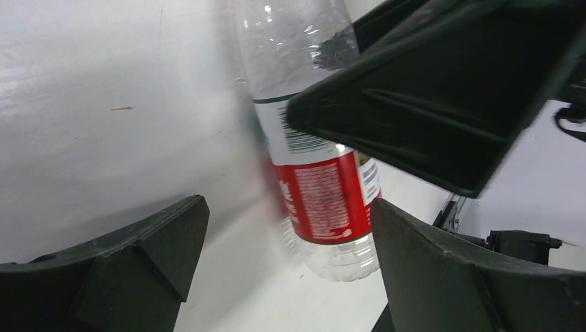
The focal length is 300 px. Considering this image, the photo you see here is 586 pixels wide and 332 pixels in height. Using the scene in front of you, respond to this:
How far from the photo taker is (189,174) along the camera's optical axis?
158 mm

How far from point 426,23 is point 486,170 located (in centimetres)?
5.7

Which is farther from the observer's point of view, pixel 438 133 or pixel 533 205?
pixel 533 205

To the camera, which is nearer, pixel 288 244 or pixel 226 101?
pixel 226 101

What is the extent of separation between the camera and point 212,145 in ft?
0.55

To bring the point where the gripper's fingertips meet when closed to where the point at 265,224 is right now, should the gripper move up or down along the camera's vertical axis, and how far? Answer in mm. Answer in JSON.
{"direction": "down", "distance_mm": 20}

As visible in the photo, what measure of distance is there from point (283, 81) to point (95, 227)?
4.28 inches

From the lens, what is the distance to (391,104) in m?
0.12

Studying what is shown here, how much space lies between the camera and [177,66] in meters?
0.15

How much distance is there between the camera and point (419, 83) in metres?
0.11

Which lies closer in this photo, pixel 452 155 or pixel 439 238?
pixel 439 238

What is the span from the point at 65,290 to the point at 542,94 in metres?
0.14

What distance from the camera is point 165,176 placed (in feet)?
0.49

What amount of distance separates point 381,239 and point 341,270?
0.224 feet

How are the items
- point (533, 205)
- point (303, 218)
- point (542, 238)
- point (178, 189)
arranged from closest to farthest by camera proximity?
point (178, 189), point (303, 218), point (542, 238), point (533, 205)

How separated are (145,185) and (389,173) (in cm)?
26.4

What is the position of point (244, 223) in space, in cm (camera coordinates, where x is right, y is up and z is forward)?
(-3.3, -3.4, 18.8)

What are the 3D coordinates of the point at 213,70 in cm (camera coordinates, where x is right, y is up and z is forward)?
(-4.6, 5.4, 16.4)

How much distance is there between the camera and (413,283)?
92mm

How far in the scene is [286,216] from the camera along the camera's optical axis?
0.711ft

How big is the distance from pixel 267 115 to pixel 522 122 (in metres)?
0.11

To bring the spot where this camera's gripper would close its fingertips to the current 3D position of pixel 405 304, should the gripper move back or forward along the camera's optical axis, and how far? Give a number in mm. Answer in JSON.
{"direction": "back", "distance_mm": 50}

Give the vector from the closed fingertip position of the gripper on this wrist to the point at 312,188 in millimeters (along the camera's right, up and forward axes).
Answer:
(13, 6, 16)

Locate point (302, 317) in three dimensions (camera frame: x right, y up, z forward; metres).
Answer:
(0.004, -0.118, 0.238)

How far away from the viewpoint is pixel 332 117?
0.413ft

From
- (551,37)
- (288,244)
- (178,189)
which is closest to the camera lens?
(551,37)

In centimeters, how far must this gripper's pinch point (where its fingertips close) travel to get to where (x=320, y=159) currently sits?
2.9
